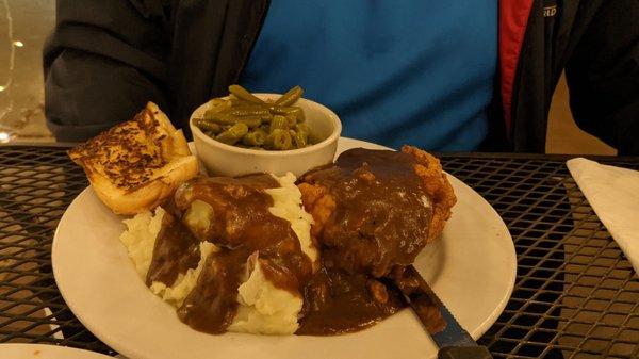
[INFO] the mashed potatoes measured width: 0.11 m.
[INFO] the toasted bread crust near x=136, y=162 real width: 0.07 m.
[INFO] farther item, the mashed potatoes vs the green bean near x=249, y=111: The green bean.
